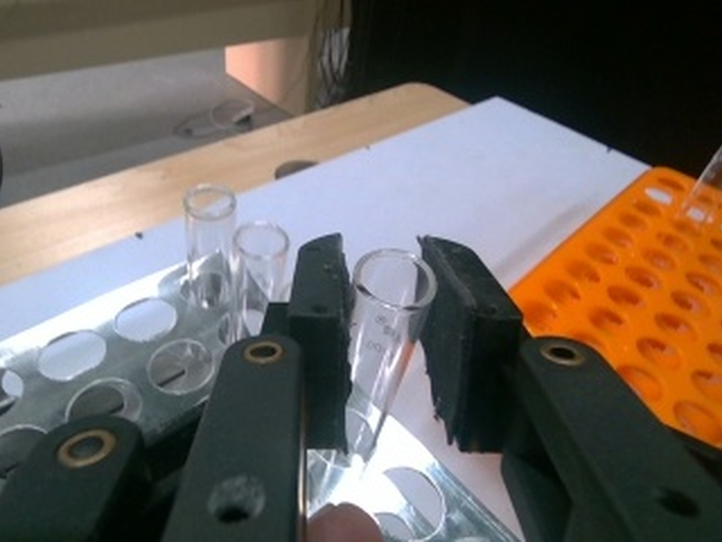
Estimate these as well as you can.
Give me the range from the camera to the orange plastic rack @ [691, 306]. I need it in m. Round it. 0.24 meters
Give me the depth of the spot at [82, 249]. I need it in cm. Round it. 30 centimeters
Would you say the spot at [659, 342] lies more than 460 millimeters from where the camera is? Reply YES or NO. NO
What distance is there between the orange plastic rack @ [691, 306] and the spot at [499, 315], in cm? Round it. 21 centimeters
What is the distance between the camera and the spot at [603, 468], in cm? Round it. 5 centimeters
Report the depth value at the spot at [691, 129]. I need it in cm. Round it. 94 centimeters
